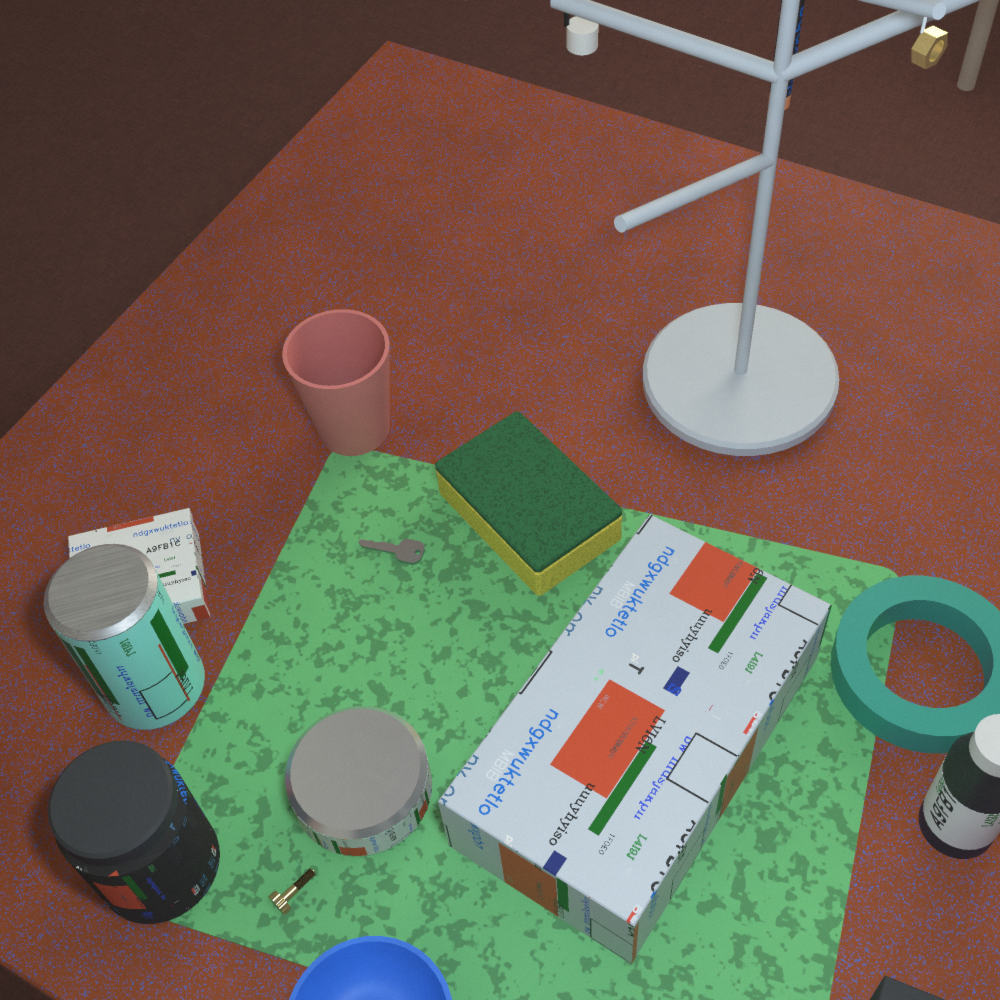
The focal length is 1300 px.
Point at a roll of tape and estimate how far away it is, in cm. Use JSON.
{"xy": [886, 705], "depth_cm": 78.5}
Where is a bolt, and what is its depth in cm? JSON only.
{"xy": [290, 892], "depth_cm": 75.3}
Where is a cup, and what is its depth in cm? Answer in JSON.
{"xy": [340, 361], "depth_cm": 94.8}
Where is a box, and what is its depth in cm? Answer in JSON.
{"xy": [635, 734], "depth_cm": 73.5}
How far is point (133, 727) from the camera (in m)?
0.826
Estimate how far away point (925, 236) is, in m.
1.051
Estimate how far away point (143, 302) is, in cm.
105.9
